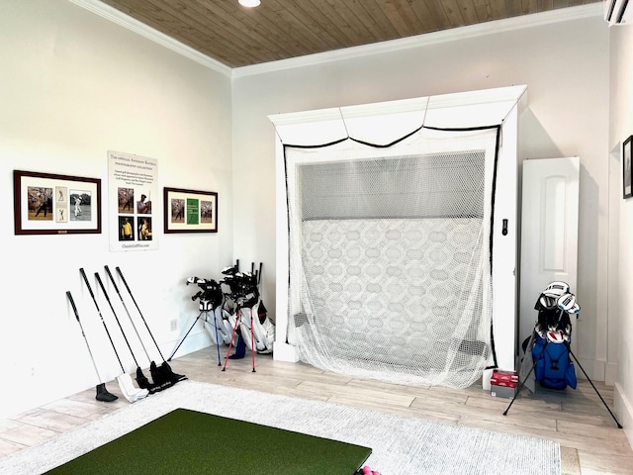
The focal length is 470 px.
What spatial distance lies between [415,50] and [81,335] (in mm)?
4006

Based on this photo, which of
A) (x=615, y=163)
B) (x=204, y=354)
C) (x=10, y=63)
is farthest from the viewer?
(x=204, y=354)

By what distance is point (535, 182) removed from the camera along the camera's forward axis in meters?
4.00

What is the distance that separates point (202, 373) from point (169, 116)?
2.51m

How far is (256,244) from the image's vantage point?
17.9 ft

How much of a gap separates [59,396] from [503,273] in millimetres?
3586

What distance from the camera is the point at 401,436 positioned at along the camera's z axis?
9.61ft

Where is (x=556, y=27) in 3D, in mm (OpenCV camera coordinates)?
(2100, -1840, 4109)

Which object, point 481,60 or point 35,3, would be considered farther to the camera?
point 481,60

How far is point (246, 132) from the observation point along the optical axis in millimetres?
5516

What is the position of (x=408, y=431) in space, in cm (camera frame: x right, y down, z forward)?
(59, 124, 299)

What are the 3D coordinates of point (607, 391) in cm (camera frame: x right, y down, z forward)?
(233, 123, 376)

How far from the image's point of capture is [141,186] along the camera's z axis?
14.3 ft

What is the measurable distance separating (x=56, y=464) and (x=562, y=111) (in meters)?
4.56

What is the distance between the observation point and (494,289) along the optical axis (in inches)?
148

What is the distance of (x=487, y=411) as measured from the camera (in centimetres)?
334

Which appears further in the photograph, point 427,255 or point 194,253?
point 194,253

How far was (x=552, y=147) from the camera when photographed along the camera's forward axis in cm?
414

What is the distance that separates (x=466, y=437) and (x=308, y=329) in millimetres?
1850

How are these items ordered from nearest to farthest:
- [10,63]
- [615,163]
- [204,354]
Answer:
[10,63] < [615,163] < [204,354]

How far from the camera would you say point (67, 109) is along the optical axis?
3.69 meters

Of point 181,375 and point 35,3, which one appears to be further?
point 181,375

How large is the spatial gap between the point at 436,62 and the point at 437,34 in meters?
0.26
